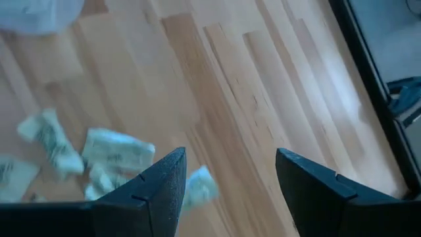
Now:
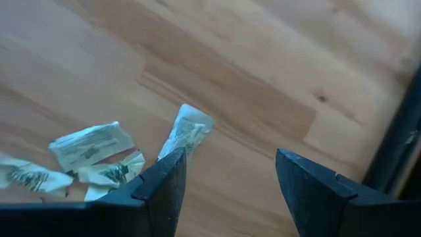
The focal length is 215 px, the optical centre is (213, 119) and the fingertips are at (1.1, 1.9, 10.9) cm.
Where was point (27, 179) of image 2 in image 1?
[53, 144]
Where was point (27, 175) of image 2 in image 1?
[55, 139]
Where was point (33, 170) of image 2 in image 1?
[63, 139]
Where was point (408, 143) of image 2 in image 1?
out of view
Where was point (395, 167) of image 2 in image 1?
out of view
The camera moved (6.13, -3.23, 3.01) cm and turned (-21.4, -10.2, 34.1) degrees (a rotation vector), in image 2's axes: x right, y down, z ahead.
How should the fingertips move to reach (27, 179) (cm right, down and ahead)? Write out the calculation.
Same point in image 1: (53, 144)
Lens distortion: small
With the camera's turn undone = (53, 144) rotated by (21.4, 10.2, -34.1) degrees = (123, 134)
Parallax in x = 123 - 27 = 96 px
Pixels from centre = 123 - 213 = -90 px
Depth = (focal length × move right - pixels from centre × move ahead) / parallax = (215 × 6.13 - (-90) × 3.01) / 96 = (1317.95 - (-270.9)) / 96 = 1588.85 / 96 = 16.6 cm
Right of the camera ≈ -14.6 cm
Down from the camera ≈ 4.7 cm
From the fingertips = (right, down, depth) - fingertips = (-14.6, 4.7, 16.6) - (1.1, 1.9, 10.9) = (-15.7, 2.8, 5.7) cm
Is that point where the fingertips would close? no
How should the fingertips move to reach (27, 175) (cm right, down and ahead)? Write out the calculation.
Same point in image 1: (55, 139)
Lens distortion: small
With the camera's turn undone = (55, 139) rotated by (21.4, 10.2, -34.1) degrees = (121, 129)
Parallax in x = 121 - 27 = 94 px
Pixels from centre = 121 - 213 = -92 px
Depth = (focal length × move right - pixels from centre × move ahead) / parallax = (215 × 6.13 - (-92) × 3.01) / 94 = (1317.95 - (-276.92)) / 94 = 1594.87 / 94 = 17.0 cm
Right of the camera ≈ -15.0 cm
Down from the camera ≈ 4.5 cm
From the fingertips = (right, down, depth) - fingertips = (-15.0, 4.5, 17.0) - (1.1, 1.9, 10.9) = (-16.1, 2.6, 6.1) cm
Is that point where the fingertips would close? no
